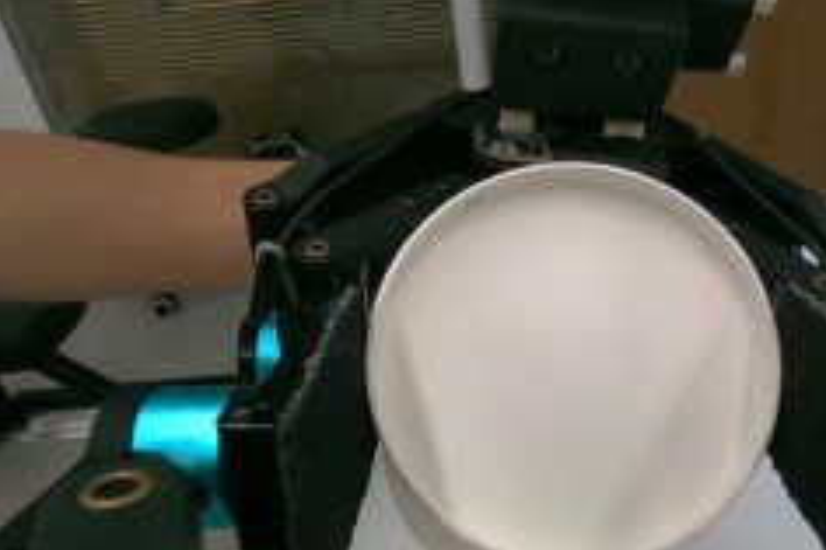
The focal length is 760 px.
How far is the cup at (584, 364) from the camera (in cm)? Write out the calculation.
Real span ≈ 5.4 cm
Opposite edges: (376, 427), (771, 308)
Span in the image = √((771 − 376)² + (427 − 308)²) = 413 px
Distance from the camera = focal length × real span / span in the image = 760 × 5.4 / 413 = 9.9 cm
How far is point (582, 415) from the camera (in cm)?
10.0
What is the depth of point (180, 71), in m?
2.60
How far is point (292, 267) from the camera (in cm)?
15.9
